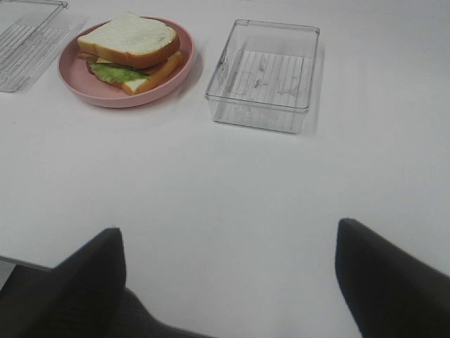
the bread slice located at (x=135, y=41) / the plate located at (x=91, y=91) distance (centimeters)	9.7
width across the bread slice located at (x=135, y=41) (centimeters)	12.8
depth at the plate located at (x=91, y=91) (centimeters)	52.1
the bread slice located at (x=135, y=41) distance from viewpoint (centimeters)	51.0
